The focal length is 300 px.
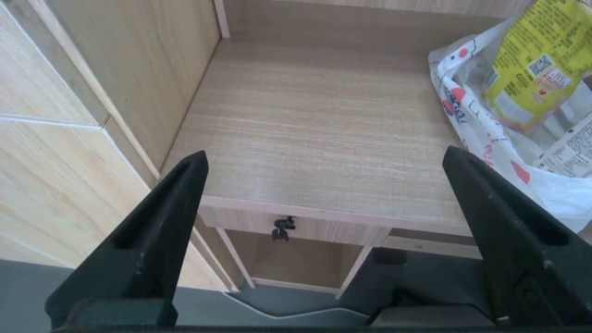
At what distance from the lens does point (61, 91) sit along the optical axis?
0.254 metres

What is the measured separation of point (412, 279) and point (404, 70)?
2.461 ft

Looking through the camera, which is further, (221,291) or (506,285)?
(221,291)

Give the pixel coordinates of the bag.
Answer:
[481,102]

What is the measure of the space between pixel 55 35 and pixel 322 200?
0.954ft

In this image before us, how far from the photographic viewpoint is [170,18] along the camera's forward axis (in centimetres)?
37.2

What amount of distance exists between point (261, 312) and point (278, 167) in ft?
2.385

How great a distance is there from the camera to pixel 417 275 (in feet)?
3.337

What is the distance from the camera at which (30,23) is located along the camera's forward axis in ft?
0.689

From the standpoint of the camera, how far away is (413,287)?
0.996 m

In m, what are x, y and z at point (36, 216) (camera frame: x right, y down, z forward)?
(-0.462, 0.081, 0.540)

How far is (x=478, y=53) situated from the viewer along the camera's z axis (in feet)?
1.643

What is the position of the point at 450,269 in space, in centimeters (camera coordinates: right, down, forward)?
(52.0, 33.2, 103.0)

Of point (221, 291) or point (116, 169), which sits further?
point (221, 291)

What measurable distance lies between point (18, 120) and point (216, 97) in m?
0.234

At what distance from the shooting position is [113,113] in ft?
0.968

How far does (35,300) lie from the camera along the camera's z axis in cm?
97.0

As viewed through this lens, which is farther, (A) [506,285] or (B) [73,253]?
(B) [73,253]
